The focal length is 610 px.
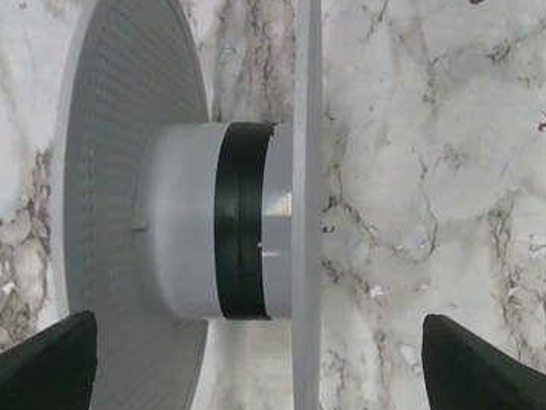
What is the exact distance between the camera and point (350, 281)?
1.144 feet

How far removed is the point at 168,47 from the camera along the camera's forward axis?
25.0 centimetres

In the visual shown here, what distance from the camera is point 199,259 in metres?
0.22

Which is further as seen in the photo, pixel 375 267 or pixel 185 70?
pixel 375 267

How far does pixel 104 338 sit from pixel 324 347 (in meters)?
0.18

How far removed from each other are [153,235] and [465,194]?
0.20 metres

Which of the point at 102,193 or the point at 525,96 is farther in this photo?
the point at 525,96

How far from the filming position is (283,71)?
0.35 metres

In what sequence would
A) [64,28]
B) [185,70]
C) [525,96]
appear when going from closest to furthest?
[185,70] → [525,96] → [64,28]

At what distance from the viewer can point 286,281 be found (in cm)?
21.7

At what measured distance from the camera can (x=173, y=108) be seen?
255 millimetres

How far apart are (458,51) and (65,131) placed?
24.2 centimetres

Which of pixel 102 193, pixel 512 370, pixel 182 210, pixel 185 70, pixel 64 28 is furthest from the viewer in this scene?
pixel 64 28

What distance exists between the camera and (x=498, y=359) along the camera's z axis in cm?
10.7

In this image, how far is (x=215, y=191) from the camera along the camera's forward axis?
0.21 metres

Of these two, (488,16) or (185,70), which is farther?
(488,16)

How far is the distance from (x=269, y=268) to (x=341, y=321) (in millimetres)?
147

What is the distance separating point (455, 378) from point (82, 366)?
78 millimetres

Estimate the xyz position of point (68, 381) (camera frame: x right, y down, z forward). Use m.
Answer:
(-0.041, 0.036, 0.120)

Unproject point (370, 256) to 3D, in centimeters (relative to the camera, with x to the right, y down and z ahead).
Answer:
(5.7, 3.0, 34.7)

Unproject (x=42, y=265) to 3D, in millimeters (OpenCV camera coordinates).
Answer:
(-140, 37, 368)

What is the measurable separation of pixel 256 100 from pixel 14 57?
14.7 centimetres

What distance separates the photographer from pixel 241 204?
0.698ft
